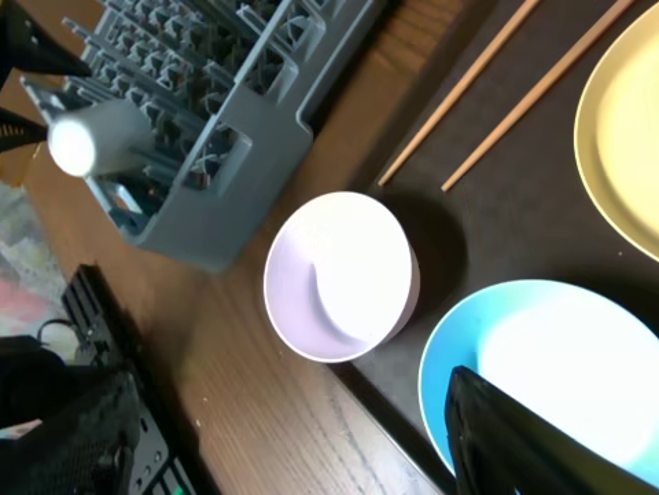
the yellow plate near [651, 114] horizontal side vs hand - Right.
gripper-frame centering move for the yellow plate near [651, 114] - 21.0 centimeters right, 3.4 centimeters up.
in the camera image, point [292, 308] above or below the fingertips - Above.
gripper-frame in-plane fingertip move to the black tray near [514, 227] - 14.9 centimeters right, 3.8 centimeters down.
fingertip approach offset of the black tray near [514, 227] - 19.7 centimeters.
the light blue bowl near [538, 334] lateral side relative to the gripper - Right.
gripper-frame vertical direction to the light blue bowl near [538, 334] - Down.
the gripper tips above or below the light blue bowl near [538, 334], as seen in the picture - Below.
